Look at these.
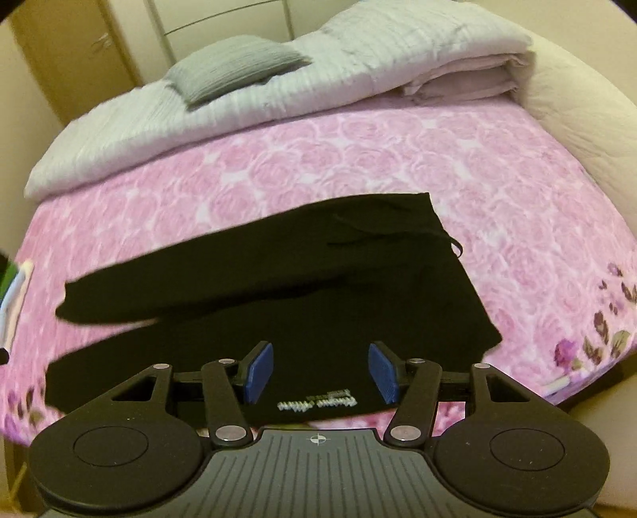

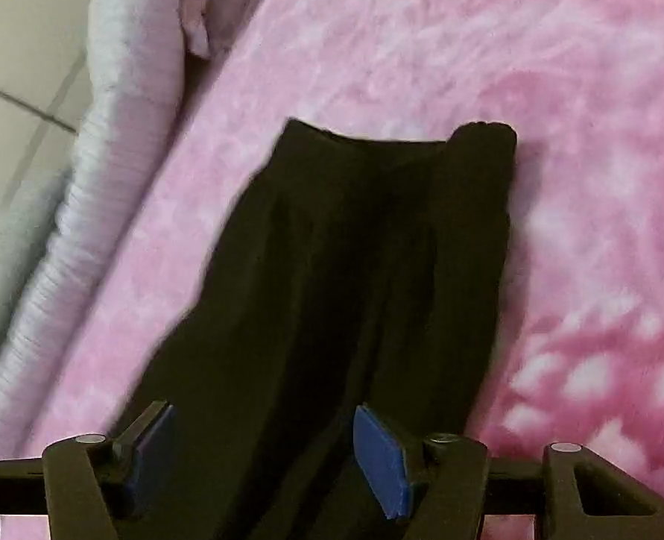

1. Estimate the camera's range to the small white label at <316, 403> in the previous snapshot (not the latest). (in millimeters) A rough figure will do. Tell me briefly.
About 393 mm from the camera.
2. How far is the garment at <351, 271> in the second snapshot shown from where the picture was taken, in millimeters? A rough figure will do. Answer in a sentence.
The camera is 244 mm from the garment at <351, 271> in the second snapshot shown.
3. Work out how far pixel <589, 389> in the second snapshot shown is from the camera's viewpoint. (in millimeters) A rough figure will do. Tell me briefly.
Looks like 162 mm.
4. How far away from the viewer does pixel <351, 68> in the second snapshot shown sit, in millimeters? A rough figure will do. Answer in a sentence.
The camera is 405 mm from pixel <351, 68> in the second snapshot shown.
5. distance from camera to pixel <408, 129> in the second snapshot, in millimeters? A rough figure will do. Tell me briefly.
313 mm, roughly.
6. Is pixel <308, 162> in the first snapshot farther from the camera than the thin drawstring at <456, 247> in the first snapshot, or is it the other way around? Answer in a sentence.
Pixel <308, 162> in the first snapshot is the more distant one.
